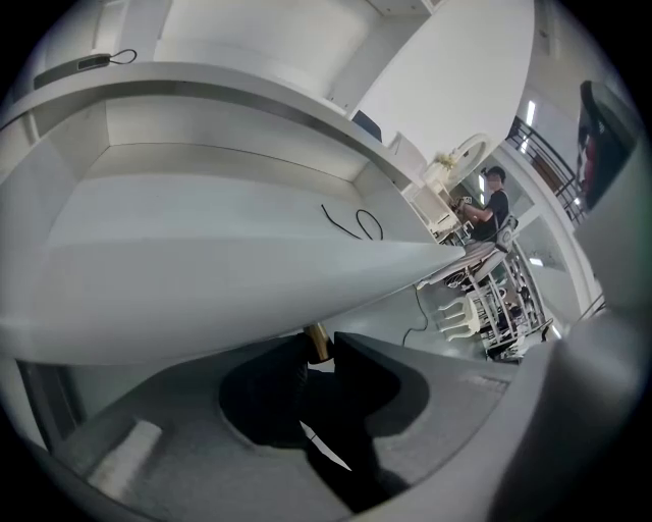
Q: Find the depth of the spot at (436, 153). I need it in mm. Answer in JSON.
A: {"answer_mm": 982}
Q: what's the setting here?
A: Indoors, at a piece of white furniture
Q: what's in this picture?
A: A fisheye wrist-camera view of an open white drawer or compartment with a brass-coloured piece near the dark gripper, and a person in a dark top in the room behind.
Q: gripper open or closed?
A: It looks closed, or nearly so, around the brass-coloured piece.
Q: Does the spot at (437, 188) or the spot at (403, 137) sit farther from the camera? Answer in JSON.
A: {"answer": "spot at (437, 188)"}
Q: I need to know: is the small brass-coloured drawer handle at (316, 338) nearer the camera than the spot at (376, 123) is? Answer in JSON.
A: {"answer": true}
